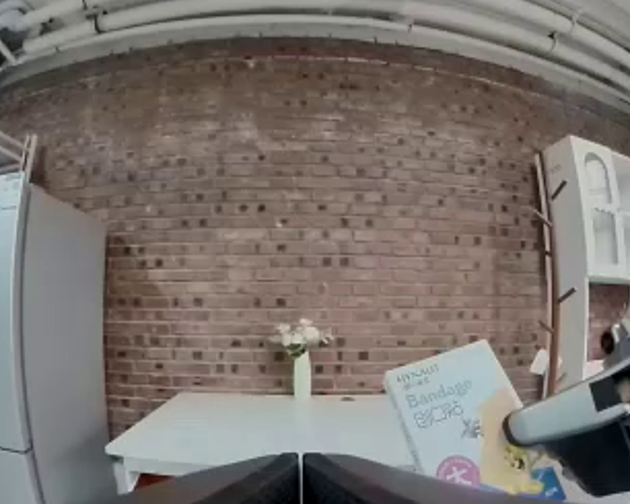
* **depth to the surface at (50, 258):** 34.6 inches
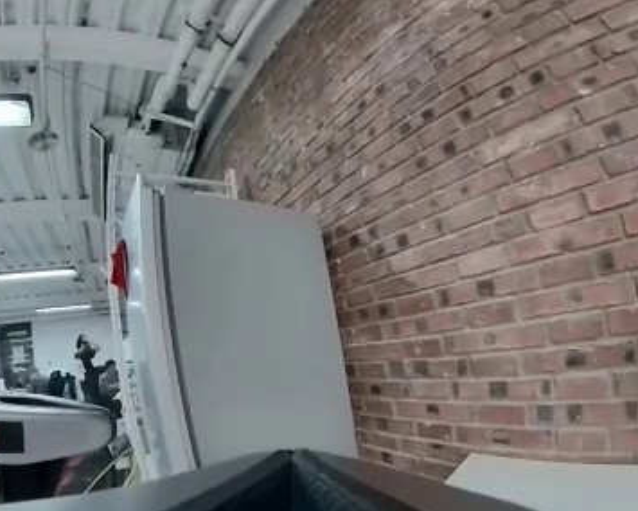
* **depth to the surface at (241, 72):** 60.9 inches
